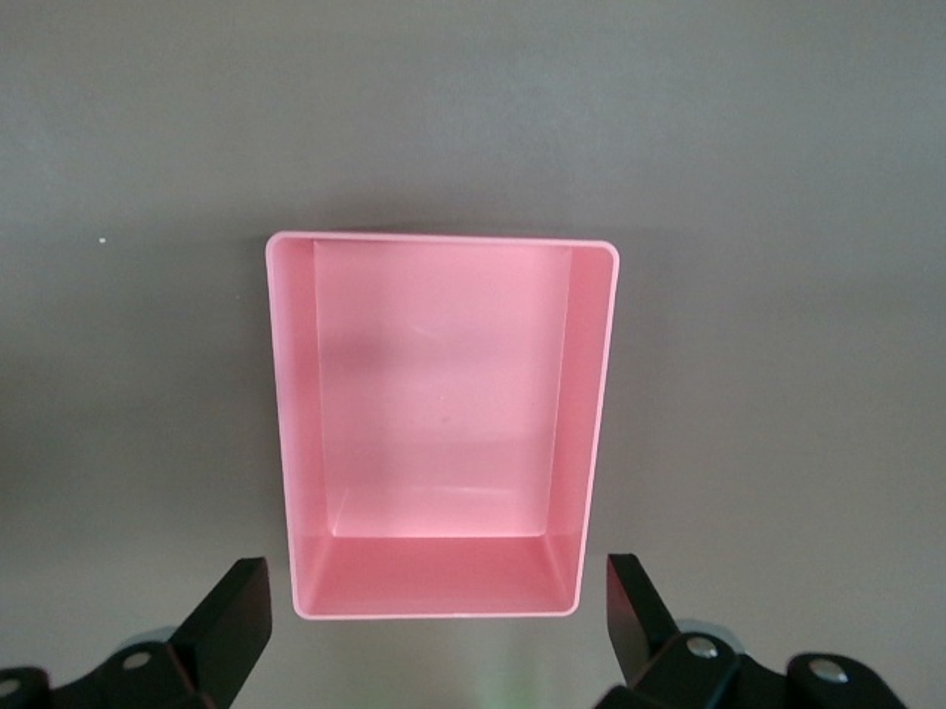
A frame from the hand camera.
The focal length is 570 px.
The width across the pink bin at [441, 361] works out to 0.242 meters.
